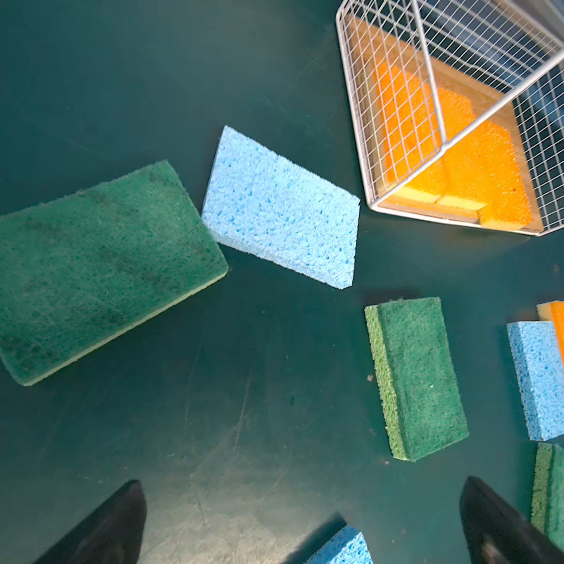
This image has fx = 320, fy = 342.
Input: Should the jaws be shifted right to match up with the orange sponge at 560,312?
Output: yes
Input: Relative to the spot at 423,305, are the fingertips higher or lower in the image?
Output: lower
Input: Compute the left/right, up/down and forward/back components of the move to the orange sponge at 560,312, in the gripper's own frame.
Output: right by 30.6 centimetres; down by 9.4 centimetres; forward by 26.7 centimetres
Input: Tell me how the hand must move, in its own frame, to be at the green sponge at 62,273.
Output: left by 11.8 centimetres; up by 2.9 centimetres; forward by 8.1 centimetres
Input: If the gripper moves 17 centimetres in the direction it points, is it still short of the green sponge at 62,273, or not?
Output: no
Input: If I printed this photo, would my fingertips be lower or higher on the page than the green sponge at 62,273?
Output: lower
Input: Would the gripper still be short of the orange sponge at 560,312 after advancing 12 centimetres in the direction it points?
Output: yes
